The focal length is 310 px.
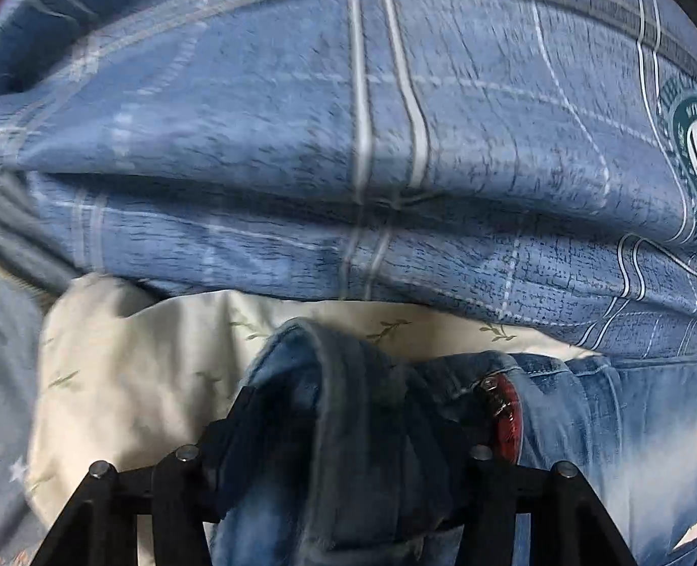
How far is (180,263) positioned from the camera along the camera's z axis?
0.13 metres

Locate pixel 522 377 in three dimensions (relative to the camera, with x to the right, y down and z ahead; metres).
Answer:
(0.089, 0.045, 0.135)

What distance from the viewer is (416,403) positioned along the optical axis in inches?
3.82

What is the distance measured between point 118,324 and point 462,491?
0.12m

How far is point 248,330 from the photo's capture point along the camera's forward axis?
0.13 metres

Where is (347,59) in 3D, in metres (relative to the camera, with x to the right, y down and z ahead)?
(0.001, -0.069, 0.078)

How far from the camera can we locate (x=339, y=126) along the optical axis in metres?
0.08

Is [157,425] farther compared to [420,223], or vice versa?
[420,223]

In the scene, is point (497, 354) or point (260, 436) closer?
point (260, 436)

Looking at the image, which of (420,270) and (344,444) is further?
(420,270)

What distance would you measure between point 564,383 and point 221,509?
0.556ft

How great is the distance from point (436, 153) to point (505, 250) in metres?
0.07

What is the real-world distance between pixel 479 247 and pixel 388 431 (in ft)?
0.29

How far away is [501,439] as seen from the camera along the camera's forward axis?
114mm

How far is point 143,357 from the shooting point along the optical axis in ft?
0.27

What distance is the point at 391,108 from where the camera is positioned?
7.8 cm

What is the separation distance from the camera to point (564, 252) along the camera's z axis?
0.13 m
